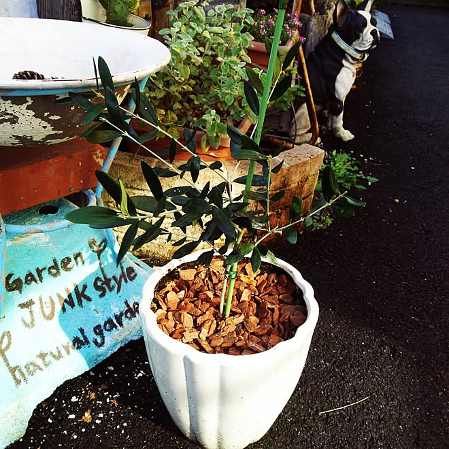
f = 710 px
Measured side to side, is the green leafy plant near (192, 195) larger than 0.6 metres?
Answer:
No.
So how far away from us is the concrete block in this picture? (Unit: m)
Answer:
1.53 metres.
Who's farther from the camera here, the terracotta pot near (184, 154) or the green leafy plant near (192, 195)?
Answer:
The terracotta pot.
